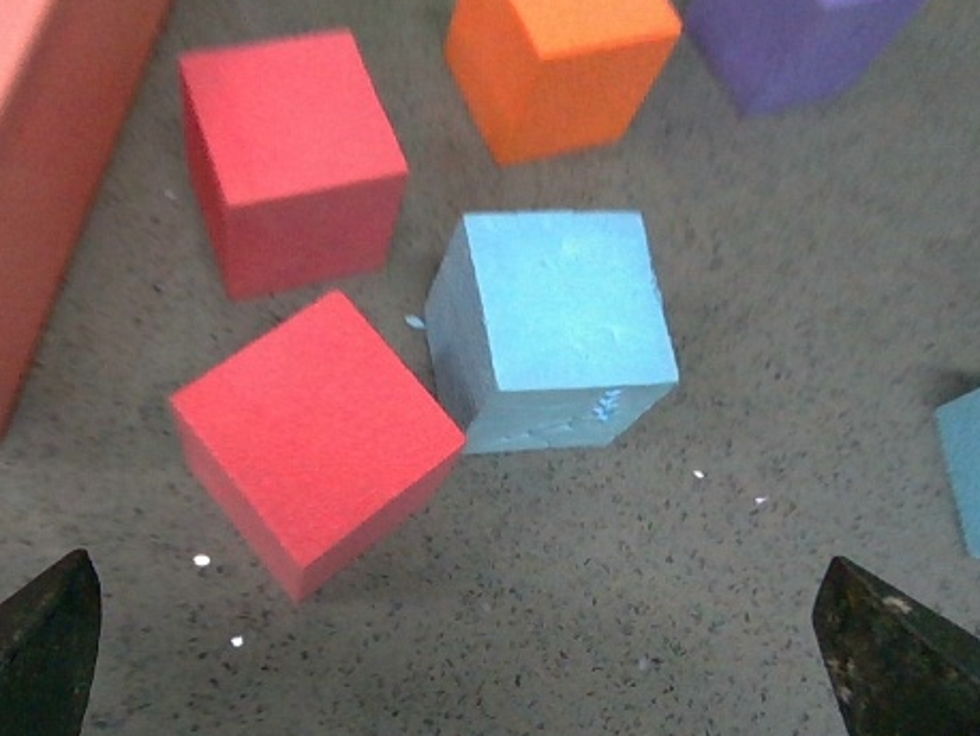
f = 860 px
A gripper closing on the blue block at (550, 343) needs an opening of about 3.1 in.
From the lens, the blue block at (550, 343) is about 9.8 in away.
